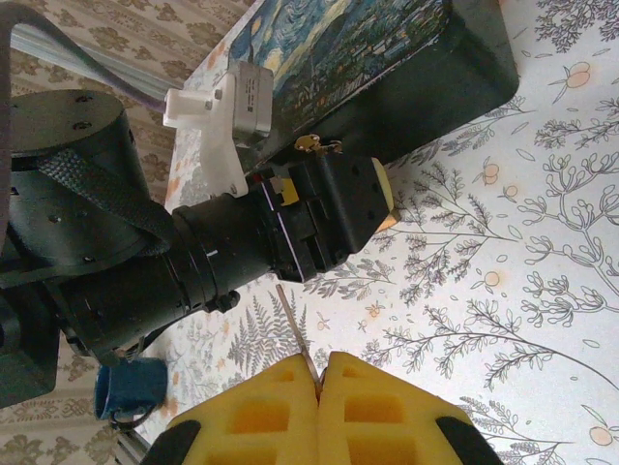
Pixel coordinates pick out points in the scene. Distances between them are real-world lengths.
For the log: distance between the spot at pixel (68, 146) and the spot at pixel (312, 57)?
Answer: Best guess: 194 mm.
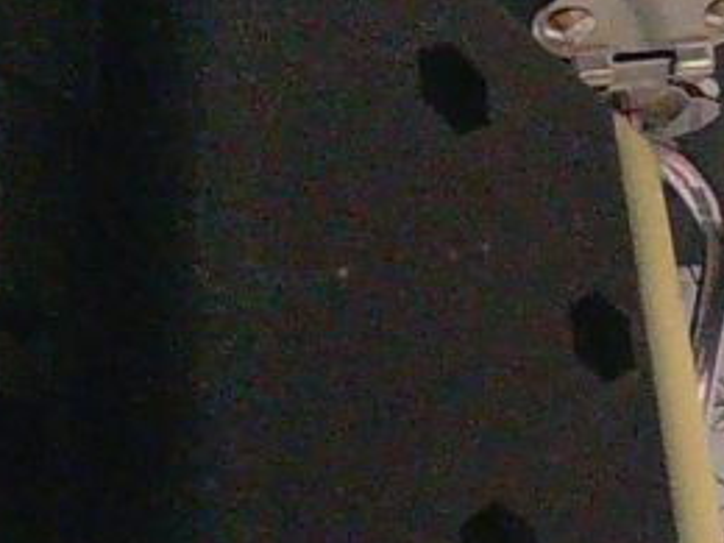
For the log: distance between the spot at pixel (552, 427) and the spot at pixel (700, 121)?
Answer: Best guess: 82 mm.
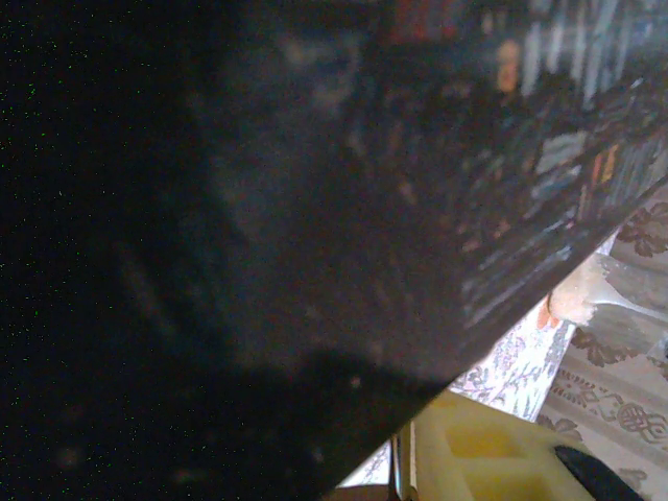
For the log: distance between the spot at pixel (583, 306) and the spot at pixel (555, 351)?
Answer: Best guess: 114 mm.
